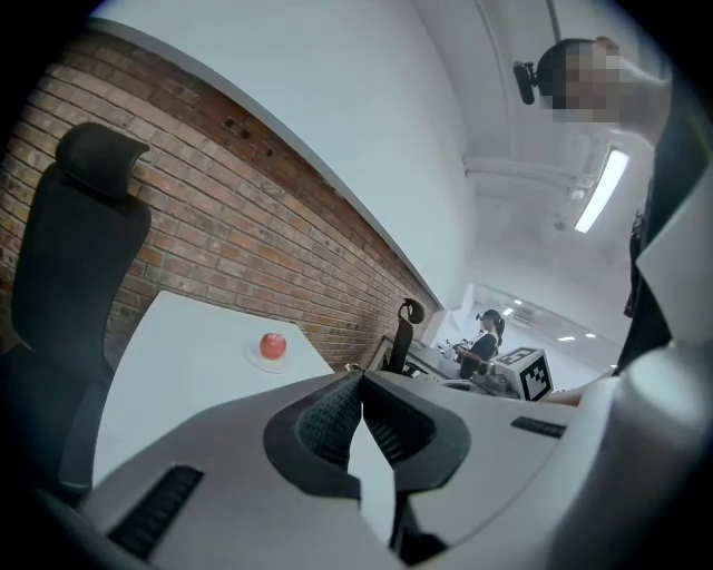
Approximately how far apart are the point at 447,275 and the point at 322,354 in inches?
71.38

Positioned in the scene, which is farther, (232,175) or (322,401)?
(232,175)

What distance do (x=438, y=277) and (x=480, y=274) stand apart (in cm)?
142.9

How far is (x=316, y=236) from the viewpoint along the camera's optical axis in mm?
801

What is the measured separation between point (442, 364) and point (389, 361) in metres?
0.86

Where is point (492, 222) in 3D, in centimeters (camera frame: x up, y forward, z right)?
(116.6, 244.1, 238.3)

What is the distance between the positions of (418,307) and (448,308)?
6.391 feet

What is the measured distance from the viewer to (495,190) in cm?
181.3

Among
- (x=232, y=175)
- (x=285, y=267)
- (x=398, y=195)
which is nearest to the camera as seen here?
(x=232, y=175)

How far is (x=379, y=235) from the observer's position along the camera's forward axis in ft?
3.66

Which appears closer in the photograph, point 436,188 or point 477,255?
point 436,188

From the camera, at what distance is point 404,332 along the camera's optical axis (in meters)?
1.13

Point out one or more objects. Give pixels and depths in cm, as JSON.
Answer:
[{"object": "fruit", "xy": [272, 345], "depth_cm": 45.1}]

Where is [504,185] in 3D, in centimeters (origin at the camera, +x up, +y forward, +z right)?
(136.6, 163.3, 193.2)

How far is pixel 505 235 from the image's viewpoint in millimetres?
2531

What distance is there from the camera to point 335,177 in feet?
2.05

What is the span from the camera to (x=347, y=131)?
0.55 meters

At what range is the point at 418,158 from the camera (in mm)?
911
